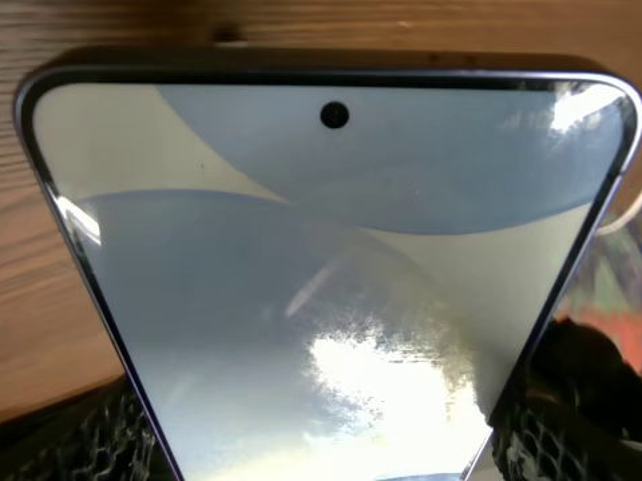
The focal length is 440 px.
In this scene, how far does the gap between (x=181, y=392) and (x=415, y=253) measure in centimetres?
5.4

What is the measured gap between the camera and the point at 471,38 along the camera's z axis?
16.0 centimetres

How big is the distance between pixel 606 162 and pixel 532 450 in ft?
0.178

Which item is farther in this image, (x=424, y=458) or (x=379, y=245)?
(x=424, y=458)

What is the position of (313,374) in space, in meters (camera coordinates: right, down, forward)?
(-0.001, 0.027, 0.086)

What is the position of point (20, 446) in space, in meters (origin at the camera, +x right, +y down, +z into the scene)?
(-0.043, 0.030, 0.063)

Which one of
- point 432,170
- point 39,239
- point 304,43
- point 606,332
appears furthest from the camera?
point 606,332

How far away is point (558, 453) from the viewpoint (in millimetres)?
71

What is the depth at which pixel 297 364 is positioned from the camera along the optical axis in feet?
0.275

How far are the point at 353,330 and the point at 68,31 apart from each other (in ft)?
0.304

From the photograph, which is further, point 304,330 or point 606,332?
point 606,332

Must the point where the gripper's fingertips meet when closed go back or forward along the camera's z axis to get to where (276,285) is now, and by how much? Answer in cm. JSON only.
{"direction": "back", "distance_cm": 2.3}

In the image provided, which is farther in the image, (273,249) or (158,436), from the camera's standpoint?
(158,436)

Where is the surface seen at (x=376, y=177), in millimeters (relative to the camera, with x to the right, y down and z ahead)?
(8, -9, 61)

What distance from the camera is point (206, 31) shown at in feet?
0.375

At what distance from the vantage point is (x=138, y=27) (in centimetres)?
10.6

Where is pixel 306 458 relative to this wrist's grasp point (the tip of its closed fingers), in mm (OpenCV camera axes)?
(-5, 18, 9)

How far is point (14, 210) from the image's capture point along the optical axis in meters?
0.137

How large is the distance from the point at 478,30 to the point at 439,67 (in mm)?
127

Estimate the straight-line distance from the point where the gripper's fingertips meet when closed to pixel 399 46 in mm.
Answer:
117

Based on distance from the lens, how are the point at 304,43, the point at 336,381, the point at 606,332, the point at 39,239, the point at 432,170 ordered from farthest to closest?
1. the point at 606,332
2. the point at 39,239
3. the point at 304,43
4. the point at 336,381
5. the point at 432,170

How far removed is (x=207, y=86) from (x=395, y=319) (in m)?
0.049

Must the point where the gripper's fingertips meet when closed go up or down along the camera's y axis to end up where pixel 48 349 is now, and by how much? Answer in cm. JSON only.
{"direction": "down", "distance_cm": 2.1}

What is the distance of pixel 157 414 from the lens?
90mm

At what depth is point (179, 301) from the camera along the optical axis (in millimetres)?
73

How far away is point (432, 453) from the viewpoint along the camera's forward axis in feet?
0.339

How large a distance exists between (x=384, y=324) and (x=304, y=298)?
0.016 metres
